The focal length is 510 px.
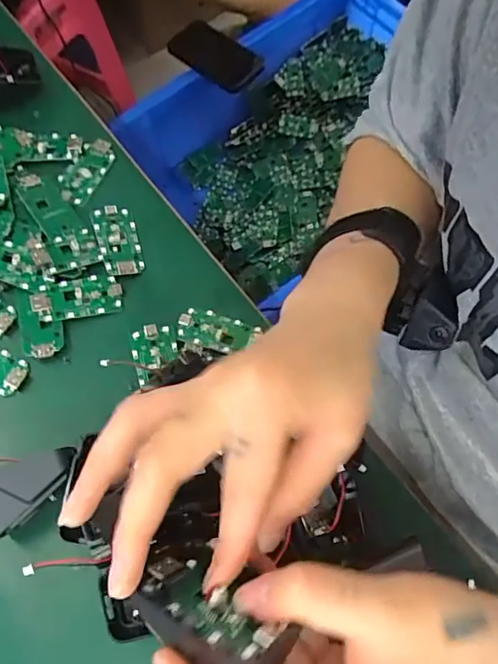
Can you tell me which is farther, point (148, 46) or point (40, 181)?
point (148, 46)

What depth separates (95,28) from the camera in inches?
44.07

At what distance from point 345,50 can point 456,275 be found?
0.816 metres

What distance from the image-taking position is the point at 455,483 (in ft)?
1.158

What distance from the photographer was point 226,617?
0.180 meters

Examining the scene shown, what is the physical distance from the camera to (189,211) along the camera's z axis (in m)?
0.907

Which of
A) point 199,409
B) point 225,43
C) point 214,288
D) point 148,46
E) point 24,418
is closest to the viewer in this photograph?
point 199,409

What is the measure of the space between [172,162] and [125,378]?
673 millimetres

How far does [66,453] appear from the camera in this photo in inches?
11.60

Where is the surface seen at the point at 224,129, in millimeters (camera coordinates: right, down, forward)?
(-48, -343, 957)

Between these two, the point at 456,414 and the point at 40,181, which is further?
the point at 40,181

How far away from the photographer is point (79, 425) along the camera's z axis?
0.341 m

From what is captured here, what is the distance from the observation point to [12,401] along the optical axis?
34.6cm

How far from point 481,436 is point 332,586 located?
21.0 cm

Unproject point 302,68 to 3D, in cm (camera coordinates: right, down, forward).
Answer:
(8.6, -43.5, 95.4)

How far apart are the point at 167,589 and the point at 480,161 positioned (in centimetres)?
24.8

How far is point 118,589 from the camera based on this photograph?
17.6cm

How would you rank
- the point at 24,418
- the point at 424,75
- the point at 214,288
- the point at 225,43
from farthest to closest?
the point at 225,43 → the point at 214,288 → the point at 24,418 → the point at 424,75

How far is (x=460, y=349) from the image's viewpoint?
1.107 ft

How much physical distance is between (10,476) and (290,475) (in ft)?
0.583

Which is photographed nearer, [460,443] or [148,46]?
[460,443]

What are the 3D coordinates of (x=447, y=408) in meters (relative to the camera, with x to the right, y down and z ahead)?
(0.141, 0.058, 0.372)

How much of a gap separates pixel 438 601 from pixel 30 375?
0.962ft
